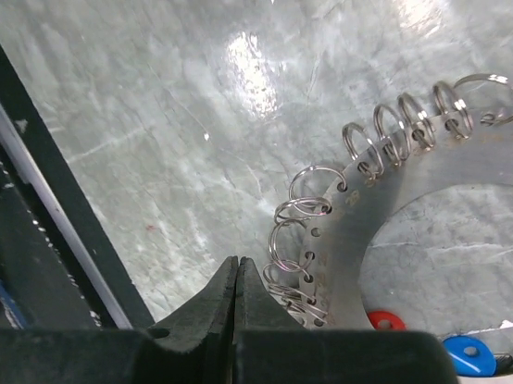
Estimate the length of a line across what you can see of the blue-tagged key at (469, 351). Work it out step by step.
Real span ≈ 2.0 cm
Opposite edges: (461, 335), (481, 375)
Span in pixels = √((481 − 461)² + (375 − 335)²) = 45 px
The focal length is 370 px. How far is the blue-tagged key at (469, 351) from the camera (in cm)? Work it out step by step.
Depth = focal length × real span ÷ span in pixels = 370 × 2.0 ÷ 45 = 16.4 cm
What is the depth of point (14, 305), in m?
0.24
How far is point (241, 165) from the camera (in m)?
0.16
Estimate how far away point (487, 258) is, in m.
0.14
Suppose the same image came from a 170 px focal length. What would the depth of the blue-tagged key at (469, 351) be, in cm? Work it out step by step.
Depth = focal length × real span ÷ span in pixels = 170 × 2.0 ÷ 45 = 7.6 cm
